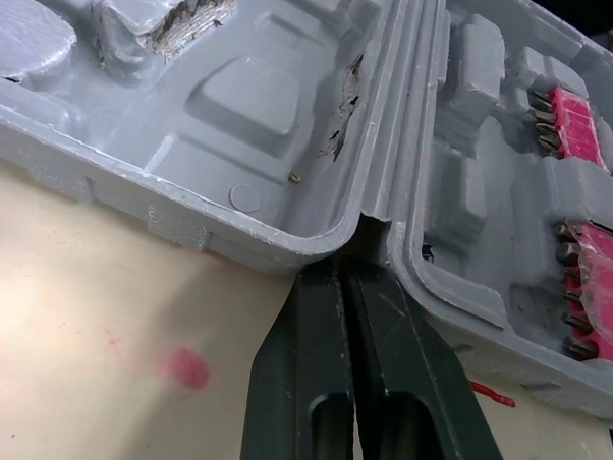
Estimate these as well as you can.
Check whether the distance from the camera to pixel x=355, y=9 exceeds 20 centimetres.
Nope

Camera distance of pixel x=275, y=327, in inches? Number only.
3.0

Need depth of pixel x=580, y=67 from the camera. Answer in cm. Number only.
20.2

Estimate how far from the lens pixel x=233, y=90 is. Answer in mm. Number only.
106

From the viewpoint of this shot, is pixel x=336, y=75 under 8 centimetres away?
Nope

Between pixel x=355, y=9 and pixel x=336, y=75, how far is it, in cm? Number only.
3.1

